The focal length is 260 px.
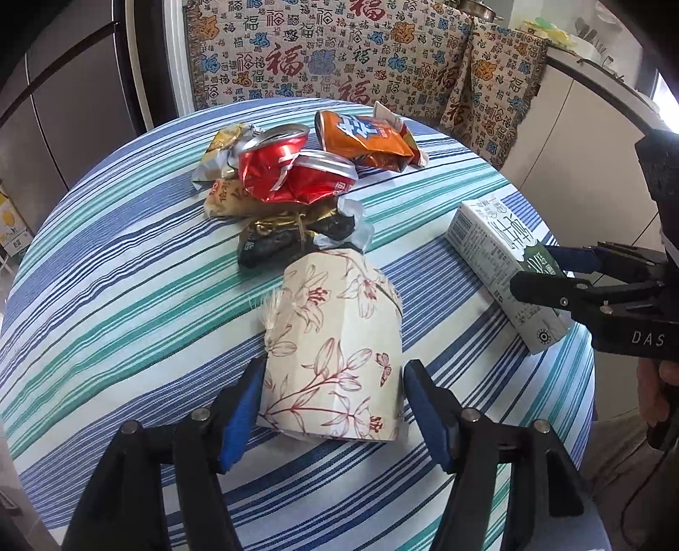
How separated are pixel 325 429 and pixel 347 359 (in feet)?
0.085

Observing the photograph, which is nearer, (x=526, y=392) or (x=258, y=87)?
(x=526, y=392)

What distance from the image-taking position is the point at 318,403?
82mm

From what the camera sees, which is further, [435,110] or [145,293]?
[435,110]

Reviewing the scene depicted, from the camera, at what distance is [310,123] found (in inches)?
11.57

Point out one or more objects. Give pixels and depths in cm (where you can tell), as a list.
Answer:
- dark crumpled wrapper (289, 237): 14.3 cm
- striped round table (106, 297)
- crushed red can (293, 172): 15.2 cm
- flowered paper packet (335, 343): 9.1 cm
- orange snack bag (365, 138): 19.4 cm
- patterned cloth (340, 51)

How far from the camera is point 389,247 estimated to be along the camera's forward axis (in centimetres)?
18.1

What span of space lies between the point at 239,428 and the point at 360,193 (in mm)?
198

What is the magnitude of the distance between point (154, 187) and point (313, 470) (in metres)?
0.280

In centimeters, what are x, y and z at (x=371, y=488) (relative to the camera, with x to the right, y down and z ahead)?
(1.8, 9.4, 9.6)

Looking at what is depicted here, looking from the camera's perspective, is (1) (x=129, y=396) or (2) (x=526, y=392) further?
(2) (x=526, y=392)

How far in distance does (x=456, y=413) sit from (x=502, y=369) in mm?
92

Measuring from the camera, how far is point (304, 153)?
15.4 centimetres

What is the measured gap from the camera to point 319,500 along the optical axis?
0.091 metres

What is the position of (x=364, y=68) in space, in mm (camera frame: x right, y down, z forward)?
(102, -738, 631)

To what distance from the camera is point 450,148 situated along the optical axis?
0.305 m

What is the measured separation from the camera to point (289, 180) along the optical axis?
0.153 m

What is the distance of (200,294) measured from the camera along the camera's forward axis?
0.145m
